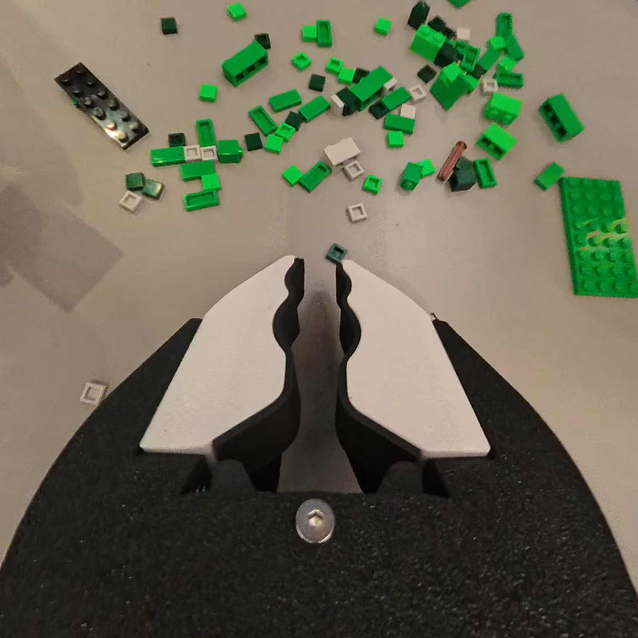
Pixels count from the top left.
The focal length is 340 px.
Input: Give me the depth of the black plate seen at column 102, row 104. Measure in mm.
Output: 159 mm.
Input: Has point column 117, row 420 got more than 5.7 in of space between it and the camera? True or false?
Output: False.
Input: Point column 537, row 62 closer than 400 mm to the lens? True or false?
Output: True.
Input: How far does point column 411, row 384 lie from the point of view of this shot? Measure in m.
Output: 0.077 m.
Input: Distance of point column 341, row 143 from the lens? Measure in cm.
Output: 16.2 cm.
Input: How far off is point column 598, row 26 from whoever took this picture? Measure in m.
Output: 0.194 m.
